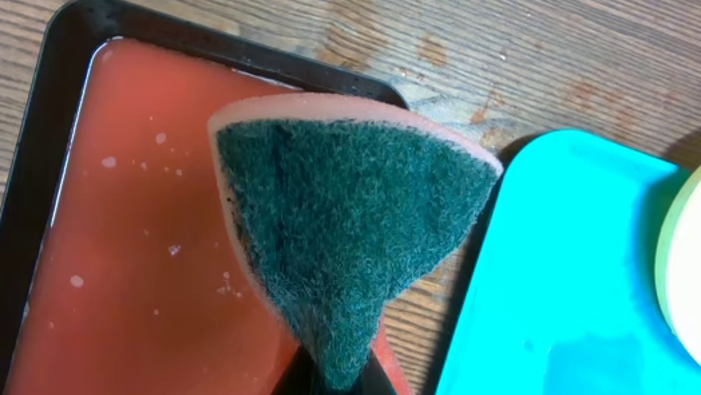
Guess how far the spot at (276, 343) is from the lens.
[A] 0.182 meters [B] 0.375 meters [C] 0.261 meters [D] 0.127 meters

[C] 0.261 meters

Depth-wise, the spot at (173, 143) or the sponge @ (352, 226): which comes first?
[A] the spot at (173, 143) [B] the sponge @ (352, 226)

[B] the sponge @ (352, 226)

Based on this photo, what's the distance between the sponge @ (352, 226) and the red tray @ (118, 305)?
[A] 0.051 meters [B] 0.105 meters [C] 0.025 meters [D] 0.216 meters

[D] 0.216 meters

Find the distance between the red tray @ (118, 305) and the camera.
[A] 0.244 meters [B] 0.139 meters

[A] 0.244 meters

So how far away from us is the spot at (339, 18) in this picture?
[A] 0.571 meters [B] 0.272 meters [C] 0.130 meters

[B] 0.272 meters

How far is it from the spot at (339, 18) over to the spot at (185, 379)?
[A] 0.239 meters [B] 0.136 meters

[A] 0.239 meters

